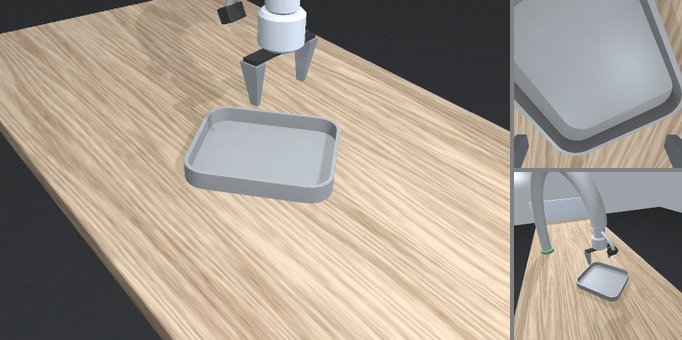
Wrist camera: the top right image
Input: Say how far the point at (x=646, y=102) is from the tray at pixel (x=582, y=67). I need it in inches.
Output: 4.2 inches
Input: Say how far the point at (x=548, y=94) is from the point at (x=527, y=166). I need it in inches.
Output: 6.5 inches
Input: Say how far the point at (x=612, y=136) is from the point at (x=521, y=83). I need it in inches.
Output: 5.9 inches
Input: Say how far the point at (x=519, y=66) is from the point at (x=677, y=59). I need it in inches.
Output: 8.2 inches
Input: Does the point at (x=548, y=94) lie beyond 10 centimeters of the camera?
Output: Yep
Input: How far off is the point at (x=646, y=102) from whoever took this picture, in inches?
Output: 9.2 inches
